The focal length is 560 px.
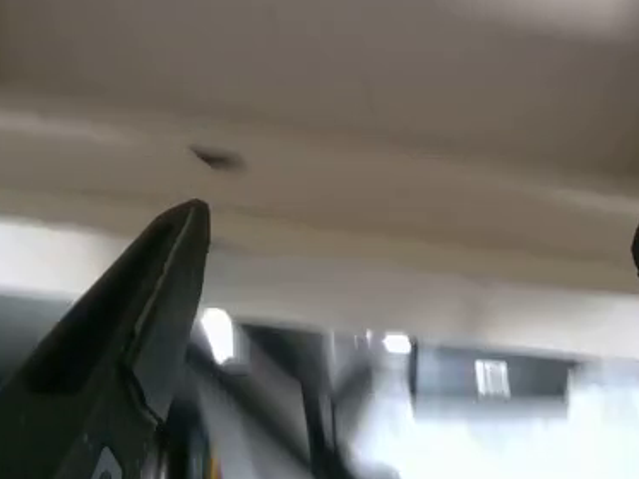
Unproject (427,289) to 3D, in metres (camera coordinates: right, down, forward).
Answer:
(0.026, 0.012, 0.132)

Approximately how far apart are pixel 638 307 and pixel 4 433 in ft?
0.418

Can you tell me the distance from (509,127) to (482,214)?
0.455 feet

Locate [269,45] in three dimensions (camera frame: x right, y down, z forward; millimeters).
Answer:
(-22, -91, 268)

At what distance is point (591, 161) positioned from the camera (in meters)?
0.265

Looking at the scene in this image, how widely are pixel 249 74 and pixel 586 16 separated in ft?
0.531

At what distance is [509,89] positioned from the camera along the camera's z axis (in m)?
0.263

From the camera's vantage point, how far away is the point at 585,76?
0.847 ft

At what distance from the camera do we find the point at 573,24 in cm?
25.4

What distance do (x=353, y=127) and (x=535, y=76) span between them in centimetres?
9.1

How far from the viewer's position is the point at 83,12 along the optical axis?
0.270m

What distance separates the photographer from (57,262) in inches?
5.50

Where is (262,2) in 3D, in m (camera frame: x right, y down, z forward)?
(-0.025, -0.109, 0.264)

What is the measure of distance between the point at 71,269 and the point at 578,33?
0.239 meters

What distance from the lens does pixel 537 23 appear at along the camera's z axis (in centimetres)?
25.5

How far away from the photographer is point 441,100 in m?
0.266

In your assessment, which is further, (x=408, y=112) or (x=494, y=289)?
(x=408, y=112)

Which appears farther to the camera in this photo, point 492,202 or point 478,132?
point 478,132

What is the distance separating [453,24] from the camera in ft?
0.850

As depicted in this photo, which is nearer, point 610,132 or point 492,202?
point 492,202

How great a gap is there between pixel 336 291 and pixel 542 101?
0.600ft
